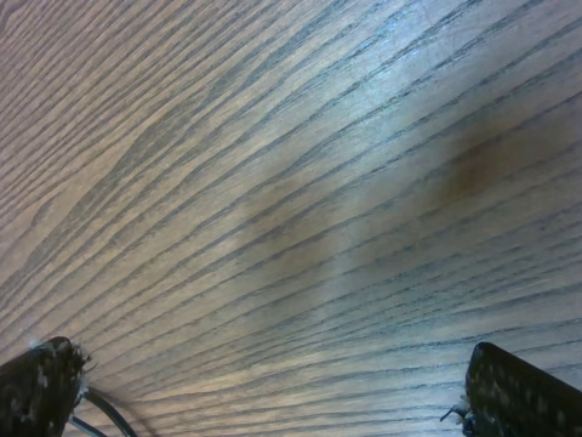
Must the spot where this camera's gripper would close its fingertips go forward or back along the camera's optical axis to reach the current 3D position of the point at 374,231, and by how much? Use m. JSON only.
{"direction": "forward", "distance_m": 0.054}

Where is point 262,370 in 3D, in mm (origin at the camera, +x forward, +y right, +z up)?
(184, -13, -71)

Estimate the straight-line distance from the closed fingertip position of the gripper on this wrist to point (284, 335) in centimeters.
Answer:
8.2

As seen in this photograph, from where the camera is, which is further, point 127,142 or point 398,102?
point 127,142

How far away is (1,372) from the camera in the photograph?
2.80 inches

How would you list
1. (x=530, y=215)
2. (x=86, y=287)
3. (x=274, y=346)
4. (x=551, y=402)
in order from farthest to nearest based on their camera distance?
(x=86, y=287)
(x=274, y=346)
(x=530, y=215)
(x=551, y=402)

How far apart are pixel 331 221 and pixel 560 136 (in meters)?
0.08

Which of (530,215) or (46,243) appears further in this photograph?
(46,243)

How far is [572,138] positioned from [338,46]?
3.12 inches

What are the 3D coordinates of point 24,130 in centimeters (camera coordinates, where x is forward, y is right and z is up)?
(19.7, -13.7, 4.5)

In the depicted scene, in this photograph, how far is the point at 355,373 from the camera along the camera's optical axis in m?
0.17

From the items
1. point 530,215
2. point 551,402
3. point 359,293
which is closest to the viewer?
point 551,402

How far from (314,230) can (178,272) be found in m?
0.07

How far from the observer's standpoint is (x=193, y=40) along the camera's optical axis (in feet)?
0.51

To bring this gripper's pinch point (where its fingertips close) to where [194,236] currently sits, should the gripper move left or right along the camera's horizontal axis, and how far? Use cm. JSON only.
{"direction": "left", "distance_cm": 4.1}

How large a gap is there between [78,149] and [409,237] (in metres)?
0.16

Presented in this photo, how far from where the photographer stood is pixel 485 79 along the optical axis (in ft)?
0.41

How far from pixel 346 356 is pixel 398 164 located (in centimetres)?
8.3

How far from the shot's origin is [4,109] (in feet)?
0.65

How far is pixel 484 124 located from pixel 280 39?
76 millimetres

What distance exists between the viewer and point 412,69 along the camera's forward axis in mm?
131

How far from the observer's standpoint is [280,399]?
185mm

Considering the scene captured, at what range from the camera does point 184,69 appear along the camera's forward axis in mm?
158

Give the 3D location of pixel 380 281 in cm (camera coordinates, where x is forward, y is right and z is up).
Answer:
(15.3, 3.4, -2.4)

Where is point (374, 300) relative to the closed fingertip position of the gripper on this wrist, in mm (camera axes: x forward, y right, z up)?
(61, 36, 2)

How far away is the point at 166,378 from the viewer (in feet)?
0.68
